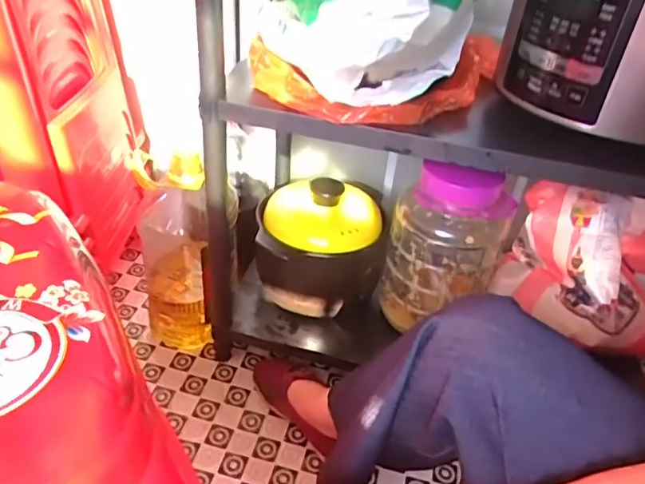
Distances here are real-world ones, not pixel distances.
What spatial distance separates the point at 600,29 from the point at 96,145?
0.821m

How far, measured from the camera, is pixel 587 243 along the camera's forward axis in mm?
823

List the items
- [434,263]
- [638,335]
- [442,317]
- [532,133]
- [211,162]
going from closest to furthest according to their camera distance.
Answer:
1. [442,317]
2. [532,133]
3. [211,162]
4. [434,263]
5. [638,335]

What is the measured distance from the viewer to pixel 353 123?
0.595 meters

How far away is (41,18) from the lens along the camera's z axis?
30.11 inches

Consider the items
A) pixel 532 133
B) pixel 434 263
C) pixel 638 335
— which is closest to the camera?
pixel 532 133

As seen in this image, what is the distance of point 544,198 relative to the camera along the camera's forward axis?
0.902 m

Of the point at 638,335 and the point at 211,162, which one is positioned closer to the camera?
the point at 211,162

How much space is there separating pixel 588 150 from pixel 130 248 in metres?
0.887

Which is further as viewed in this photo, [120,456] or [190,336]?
[190,336]

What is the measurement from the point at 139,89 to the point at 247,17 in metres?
0.276

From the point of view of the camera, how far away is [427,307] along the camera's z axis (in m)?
0.827

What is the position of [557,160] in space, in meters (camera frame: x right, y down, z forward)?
(0.257, -0.089, 0.591)

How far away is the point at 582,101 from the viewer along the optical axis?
579mm

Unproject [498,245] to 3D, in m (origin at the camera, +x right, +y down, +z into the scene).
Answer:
(0.255, 0.005, 0.783)

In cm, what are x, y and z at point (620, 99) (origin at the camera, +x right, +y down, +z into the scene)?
(31.5, -15.0, 57.0)

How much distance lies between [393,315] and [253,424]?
0.281m

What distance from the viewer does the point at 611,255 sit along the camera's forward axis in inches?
31.68

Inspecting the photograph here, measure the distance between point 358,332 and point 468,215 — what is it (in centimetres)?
29.1

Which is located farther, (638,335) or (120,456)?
(638,335)

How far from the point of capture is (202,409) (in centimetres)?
84.5

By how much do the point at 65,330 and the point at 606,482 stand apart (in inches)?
13.14

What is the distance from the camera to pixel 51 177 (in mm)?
761
